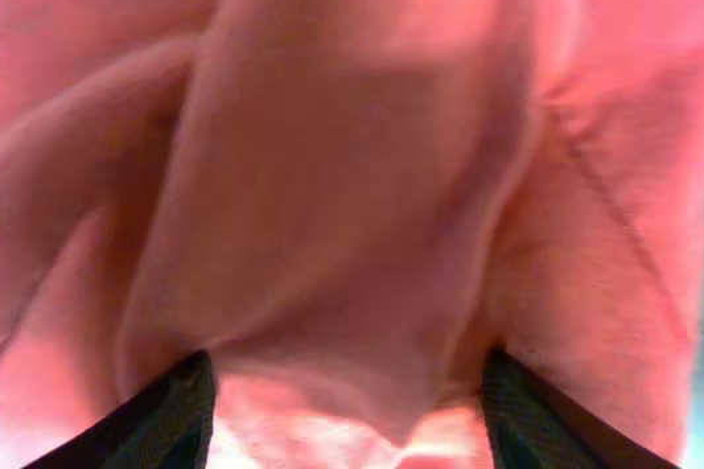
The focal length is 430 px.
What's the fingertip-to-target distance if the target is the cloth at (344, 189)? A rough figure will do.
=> approximately 44mm
